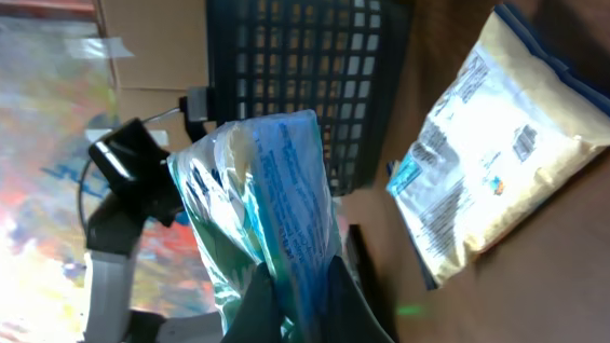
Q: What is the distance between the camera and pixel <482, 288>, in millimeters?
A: ~324 millimeters
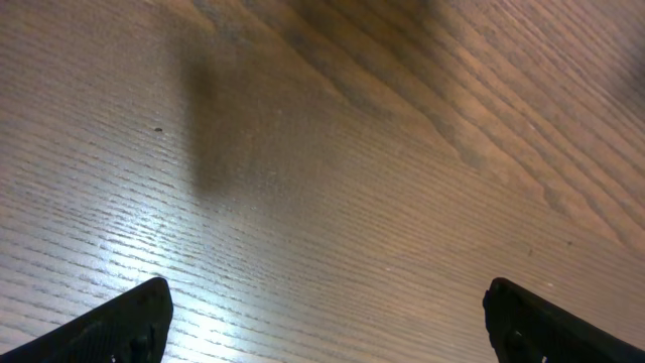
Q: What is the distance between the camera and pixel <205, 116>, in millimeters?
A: ~165 millimeters
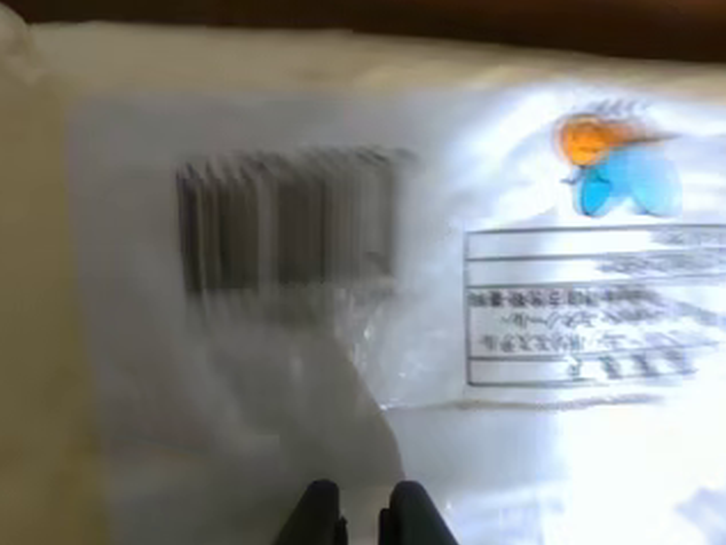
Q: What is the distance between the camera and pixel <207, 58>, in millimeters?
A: ~109 millimeters
